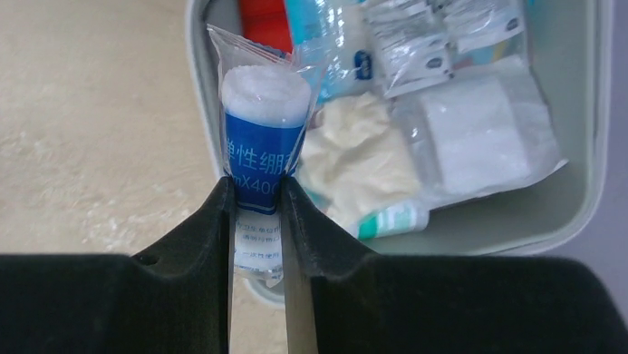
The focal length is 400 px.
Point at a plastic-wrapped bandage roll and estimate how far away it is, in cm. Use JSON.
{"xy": [263, 118], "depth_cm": 12.4}
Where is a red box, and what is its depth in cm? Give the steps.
Location: (263, 9)
Opposite edges: (241, 21), (285, 14)
Size in the image = √((285 − 241)² + (21 − 14)²) = 45 px
Real size ≈ 3.1 cm
Distance from the camera = focal length × real size / size in the image = 400 × 3.1 / 45 = 27.6 cm
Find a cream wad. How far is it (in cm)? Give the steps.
Location: (356, 150)
Opposite edges: (321, 110), (384, 207)
Size in the image = √((384 − 321)² + (207 − 110)²) = 116 px
Real size ≈ 8.3 cm
Distance from the camera = focal length × real size / size in the image = 400 × 8.3 / 116 = 28.6 cm
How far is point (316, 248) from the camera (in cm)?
8.0
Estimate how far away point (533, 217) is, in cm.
28.9
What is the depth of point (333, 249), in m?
0.080
